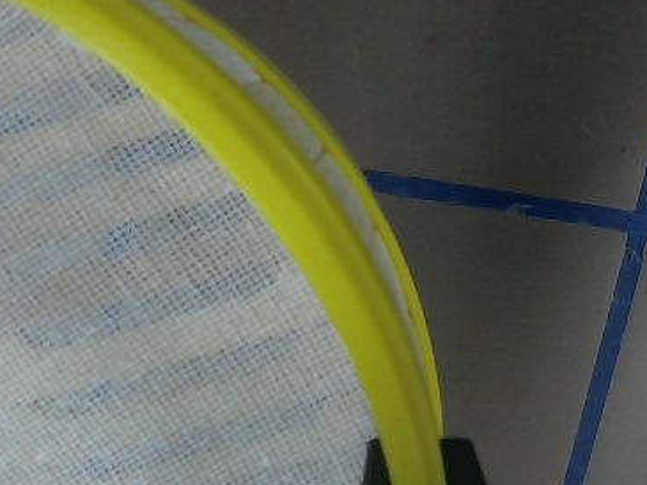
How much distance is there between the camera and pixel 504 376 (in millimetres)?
395

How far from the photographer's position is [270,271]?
0.491ft

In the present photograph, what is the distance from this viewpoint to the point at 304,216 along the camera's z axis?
0.117 meters

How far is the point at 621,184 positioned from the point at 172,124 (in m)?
0.277

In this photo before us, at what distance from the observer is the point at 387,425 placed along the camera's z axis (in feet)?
0.409

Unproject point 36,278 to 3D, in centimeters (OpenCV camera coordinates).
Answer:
(-5.3, 0.7, 15.6)

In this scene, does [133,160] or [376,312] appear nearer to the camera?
[376,312]

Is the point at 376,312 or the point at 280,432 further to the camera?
the point at 280,432

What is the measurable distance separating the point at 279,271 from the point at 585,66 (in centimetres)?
25.1

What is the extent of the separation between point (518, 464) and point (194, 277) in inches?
11.84

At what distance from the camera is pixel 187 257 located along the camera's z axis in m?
0.151

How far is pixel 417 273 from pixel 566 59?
116mm

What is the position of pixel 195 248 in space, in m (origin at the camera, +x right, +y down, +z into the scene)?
(-0.023, 0.001, 0.151)

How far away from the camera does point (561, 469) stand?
40.9 centimetres

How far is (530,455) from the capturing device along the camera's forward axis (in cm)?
40.7

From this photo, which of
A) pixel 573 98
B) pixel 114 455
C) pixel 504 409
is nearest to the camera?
pixel 114 455

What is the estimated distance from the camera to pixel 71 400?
6.42 inches

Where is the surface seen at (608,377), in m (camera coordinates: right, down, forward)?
(0.137, 0.065, 0.395)

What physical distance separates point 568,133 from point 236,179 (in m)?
0.277

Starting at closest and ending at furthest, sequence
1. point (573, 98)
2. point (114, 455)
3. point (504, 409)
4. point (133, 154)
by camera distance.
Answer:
point (133, 154) → point (114, 455) → point (573, 98) → point (504, 409)

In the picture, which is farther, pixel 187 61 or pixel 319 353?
pixel 319 353

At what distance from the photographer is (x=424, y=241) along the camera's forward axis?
1.232 feet

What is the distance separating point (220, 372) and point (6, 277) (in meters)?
0.044
